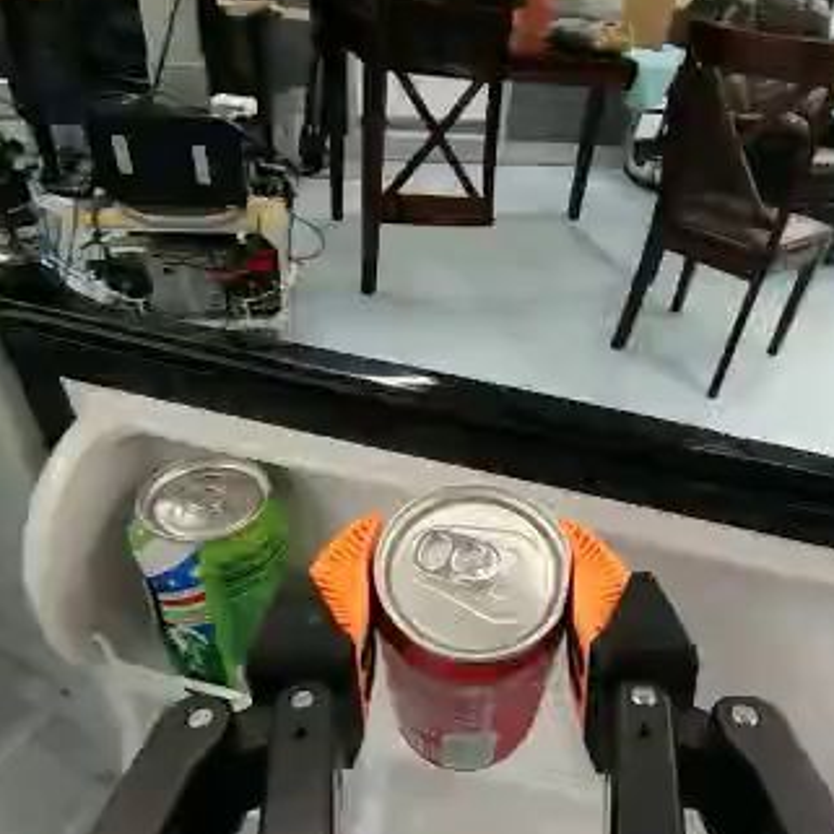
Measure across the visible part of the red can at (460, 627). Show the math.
Real size ≈ 4.0 cm
Endpoints: (385, 627), (557, 627)
Size in pixels = 557 − 385 = 172 px
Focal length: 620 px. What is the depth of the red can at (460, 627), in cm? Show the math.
Distance from the camera = focal length × real size ÷ size in pixels = 620 × 4.0 ÷ 172 = 14.4 cm
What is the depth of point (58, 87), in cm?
217.6
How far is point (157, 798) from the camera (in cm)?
10.5
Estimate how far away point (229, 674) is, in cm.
29.6
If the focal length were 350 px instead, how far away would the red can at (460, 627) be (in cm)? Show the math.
Distance from the camera = focal length × real size ÷ size in pixels = 350 × 4.0 ÷ 172 = 8.1 cm
